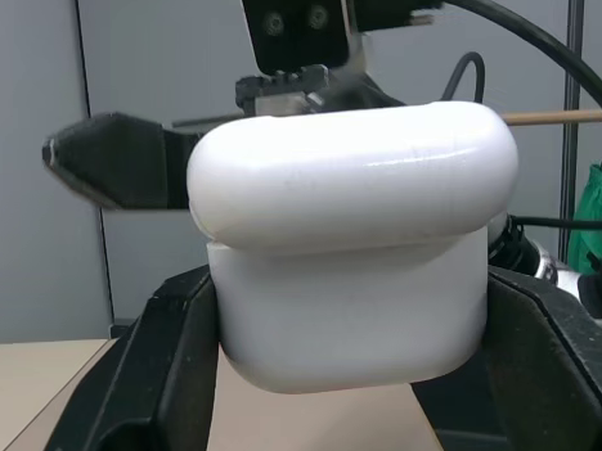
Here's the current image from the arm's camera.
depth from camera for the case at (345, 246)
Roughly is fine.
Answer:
Roughly 8 centimetres from the viewpoint.
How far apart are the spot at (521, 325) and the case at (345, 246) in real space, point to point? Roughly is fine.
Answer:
The distance is about 3 centimetres.
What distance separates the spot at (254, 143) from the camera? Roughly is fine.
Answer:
It's about 8 centimetres away.
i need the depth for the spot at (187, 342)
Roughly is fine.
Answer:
The camera is 7 centimetres from the spot at (187, 342).
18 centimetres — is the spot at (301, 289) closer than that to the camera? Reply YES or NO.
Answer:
YES
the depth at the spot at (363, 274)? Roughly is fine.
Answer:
Roughly 9 centimetres from the viewpoint.
